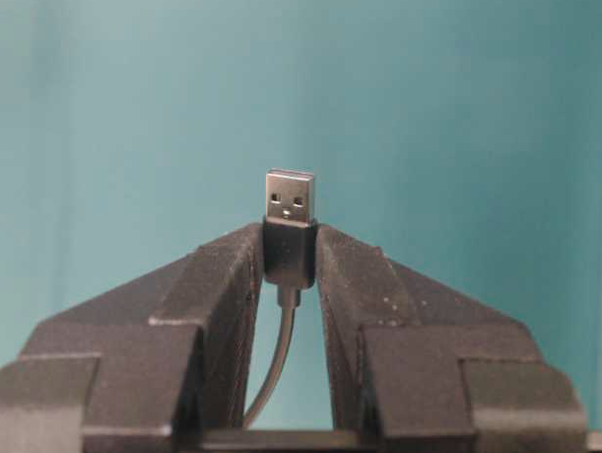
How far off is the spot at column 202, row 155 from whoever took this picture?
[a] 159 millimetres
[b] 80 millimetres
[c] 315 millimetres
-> [c]
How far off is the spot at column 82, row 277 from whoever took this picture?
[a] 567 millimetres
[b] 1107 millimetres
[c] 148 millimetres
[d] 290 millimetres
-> [d]
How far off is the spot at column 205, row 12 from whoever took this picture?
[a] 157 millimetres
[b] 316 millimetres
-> [b]
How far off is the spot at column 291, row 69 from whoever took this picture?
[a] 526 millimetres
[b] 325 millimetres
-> [b]
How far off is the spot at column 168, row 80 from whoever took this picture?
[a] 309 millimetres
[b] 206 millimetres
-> [a]
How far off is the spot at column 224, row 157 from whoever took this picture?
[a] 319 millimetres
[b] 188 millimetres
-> [a]
